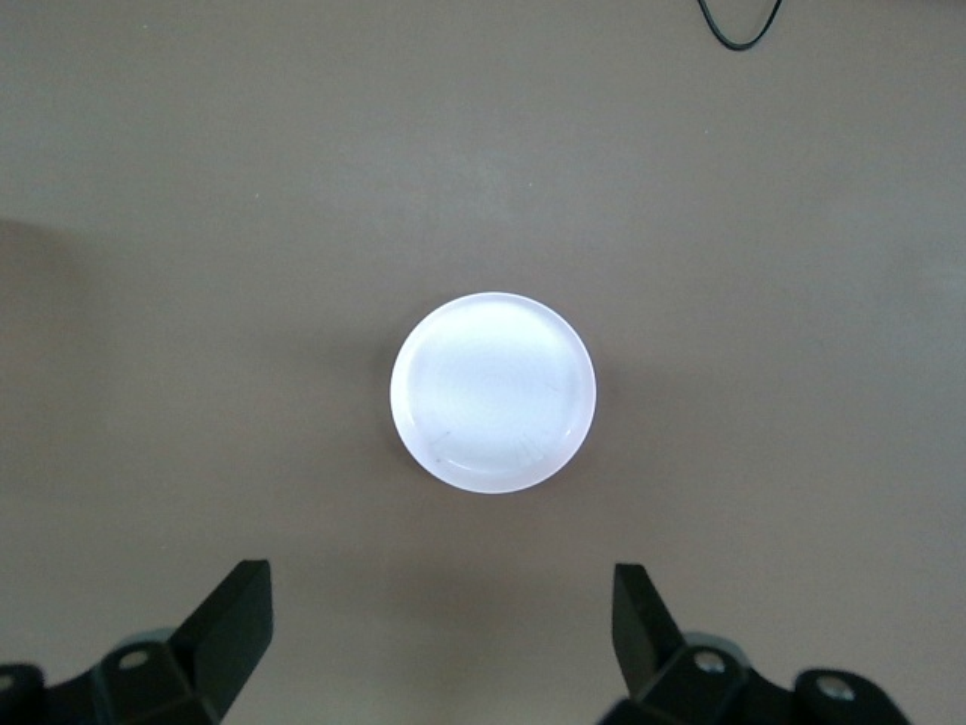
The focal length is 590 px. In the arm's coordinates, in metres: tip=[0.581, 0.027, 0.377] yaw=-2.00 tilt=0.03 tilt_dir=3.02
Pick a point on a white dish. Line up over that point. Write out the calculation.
White dish: pixel (491, 388)
Where the gripper would land: (467, 372)
Gap right in the picture ≈ 0.022 m
Gap up in the picture ≈ -0.016 m
Picture right, in the arm's axes = (cos(yaw), sin(yaw)) = (cos(-2.00), sin(-2.00)) = (-0.416, -0.909)
Picture up, in the arm's axes = (-sin(yaw), cos(yaw)) = (0.909, -0.416)
Move = gap right * picture right + gap up * picture up = 0.022 * (-0.416, -0.909) + (-0.016) * (0.909, -0.416) = (-0.024, -0.013) m
Goal = tip + move = (0.581, 0.027) + (-0.024, -0.013) = (0.557, 0.014) m
Distance to move = sqrt((-0.024)^2 + (-0.013)^2) = 0.027 m
Lined up before moving (within 0.02 m)? 0.027 >= 0.02, so no
